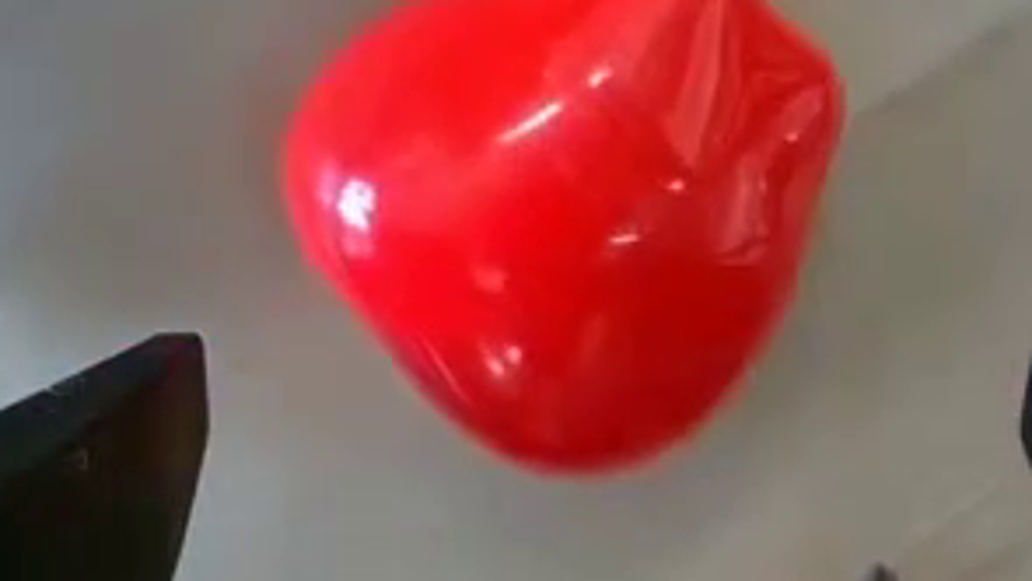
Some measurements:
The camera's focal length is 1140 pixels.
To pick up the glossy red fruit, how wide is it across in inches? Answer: 1.9 inches
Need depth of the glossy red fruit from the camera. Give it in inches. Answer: 4.0 inches
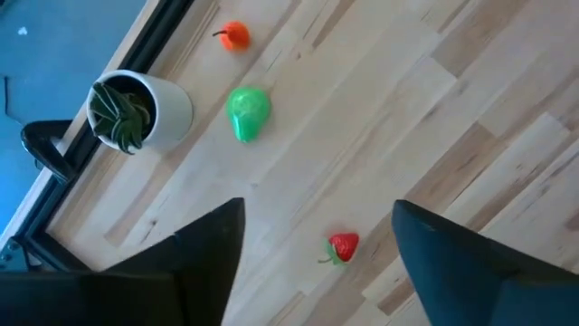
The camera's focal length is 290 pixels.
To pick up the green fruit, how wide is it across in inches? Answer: 1.8 inches
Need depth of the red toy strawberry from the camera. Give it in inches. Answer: 12.6 inches
